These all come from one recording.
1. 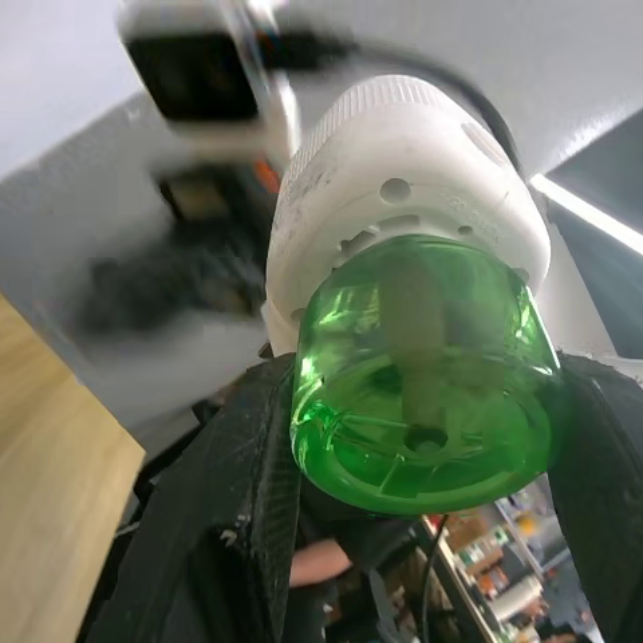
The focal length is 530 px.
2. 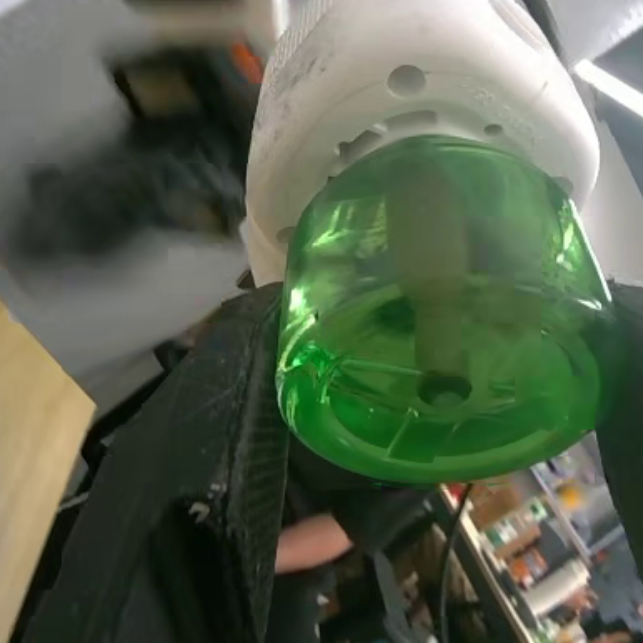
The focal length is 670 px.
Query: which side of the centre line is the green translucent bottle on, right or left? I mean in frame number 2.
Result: right
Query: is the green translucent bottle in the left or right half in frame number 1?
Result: right
